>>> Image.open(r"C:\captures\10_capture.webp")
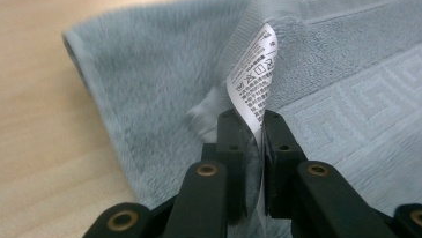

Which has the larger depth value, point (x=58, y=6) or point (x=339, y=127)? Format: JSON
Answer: {"value": "point (x=58, y=6)"}
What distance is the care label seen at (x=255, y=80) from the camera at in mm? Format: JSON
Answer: {"value_mm": 97}
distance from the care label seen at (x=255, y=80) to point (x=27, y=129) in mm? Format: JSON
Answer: {"value_mm": 112}
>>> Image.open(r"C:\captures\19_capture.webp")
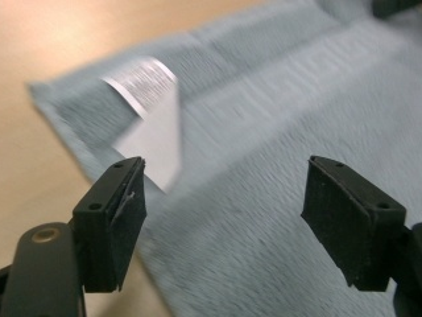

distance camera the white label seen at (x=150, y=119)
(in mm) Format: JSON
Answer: {"value_mm": 160}
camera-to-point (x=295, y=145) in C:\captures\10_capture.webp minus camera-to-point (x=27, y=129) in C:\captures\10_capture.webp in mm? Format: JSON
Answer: {"value_mm": -47}
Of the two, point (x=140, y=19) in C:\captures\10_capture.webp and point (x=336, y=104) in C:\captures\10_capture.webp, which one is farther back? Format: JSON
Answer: {"value": "point (x=336, y=104) in C:\\captures\\10_capture.webp"}
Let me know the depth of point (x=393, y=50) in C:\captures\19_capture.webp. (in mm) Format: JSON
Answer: {"value_mm": 262}
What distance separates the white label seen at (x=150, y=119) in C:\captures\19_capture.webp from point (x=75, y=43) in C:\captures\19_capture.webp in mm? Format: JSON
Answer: {"value_mm": 75}
